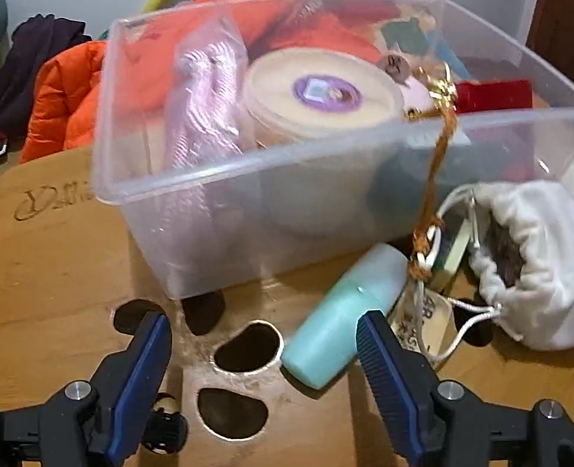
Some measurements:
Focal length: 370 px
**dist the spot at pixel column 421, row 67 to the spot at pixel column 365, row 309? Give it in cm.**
~24cm

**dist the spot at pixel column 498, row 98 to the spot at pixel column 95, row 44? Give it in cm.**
~41cm

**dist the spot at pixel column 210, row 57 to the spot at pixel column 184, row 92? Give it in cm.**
~3cm

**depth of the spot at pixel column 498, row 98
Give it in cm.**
~21cm

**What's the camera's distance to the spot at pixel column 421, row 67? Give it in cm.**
~28cm

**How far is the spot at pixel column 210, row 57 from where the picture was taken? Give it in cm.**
~15cm

